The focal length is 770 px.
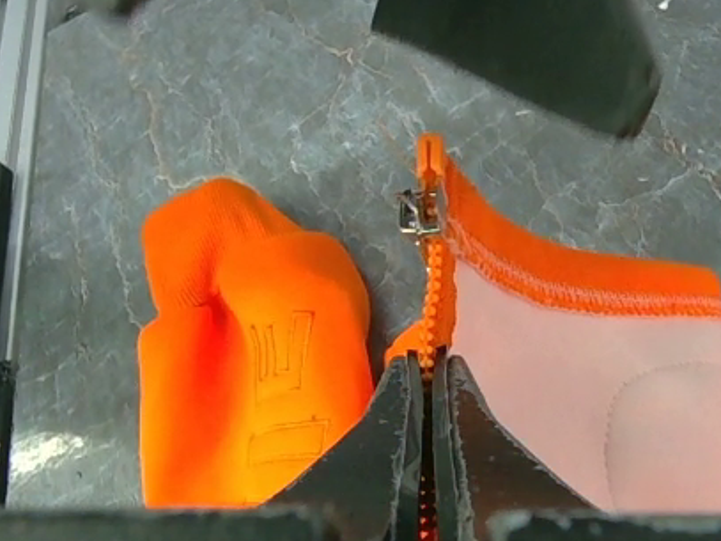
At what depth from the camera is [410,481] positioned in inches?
3.41

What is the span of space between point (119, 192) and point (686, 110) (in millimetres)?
314

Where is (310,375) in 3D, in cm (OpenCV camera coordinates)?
(-1.7, 3.9, 28.6)

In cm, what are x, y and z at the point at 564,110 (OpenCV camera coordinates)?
(3.7, -2.9, 13.5)

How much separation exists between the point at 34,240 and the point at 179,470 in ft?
0.69

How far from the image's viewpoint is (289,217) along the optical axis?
0.39 meters

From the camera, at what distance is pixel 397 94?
1.312ft

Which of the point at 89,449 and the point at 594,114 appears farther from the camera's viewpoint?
the point at 89,449

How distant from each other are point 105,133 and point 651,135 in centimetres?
33.1

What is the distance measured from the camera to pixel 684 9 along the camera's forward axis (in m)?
0.35

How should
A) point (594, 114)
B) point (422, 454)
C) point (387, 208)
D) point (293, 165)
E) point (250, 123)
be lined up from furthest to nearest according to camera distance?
1. point (250, 123)
2. point (293, 165)
3. point (387, 208)
4. point (594, 114)
5. point (422, 454)

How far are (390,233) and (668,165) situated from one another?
12.7 cm

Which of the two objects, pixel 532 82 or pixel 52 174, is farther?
pixel 52 174

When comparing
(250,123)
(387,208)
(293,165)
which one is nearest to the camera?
(387,208)

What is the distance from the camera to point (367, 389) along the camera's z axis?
289mm

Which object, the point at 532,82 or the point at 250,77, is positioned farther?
the point at 250,77

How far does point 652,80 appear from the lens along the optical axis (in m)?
0.13

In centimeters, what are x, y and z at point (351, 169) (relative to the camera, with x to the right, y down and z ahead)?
(-0.3, -5.1, 38.9)

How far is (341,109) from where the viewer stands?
1.356 ft

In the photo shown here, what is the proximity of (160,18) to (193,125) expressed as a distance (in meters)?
0.12

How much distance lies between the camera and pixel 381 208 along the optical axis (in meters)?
0.37

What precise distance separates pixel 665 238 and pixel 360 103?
18.1 centimetres

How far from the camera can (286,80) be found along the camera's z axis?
44.4 cm
